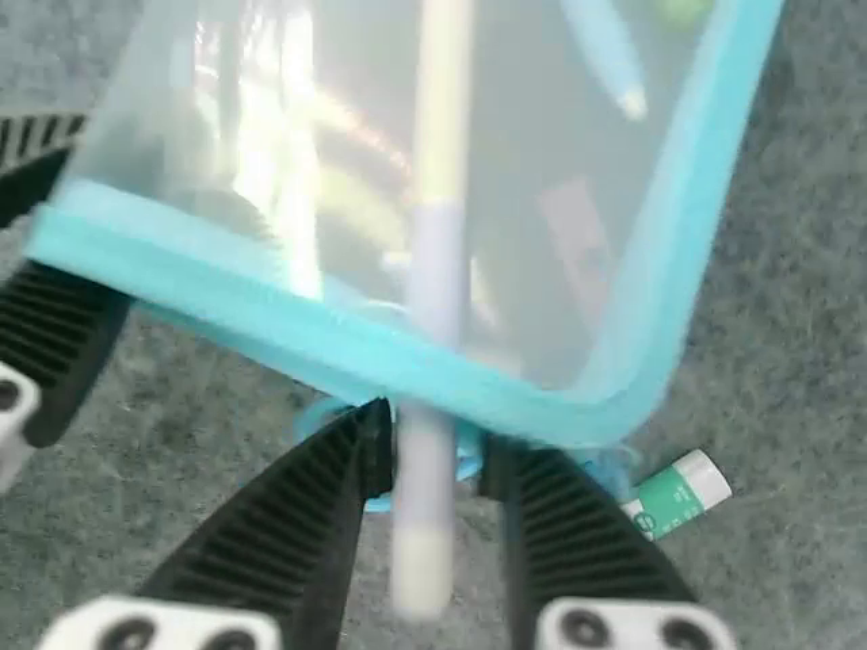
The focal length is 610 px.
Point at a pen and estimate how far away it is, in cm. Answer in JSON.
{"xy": [600, 33], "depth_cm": 19.4}
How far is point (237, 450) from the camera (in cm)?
22.8
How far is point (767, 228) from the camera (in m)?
0.22
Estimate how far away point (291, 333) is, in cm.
13.2
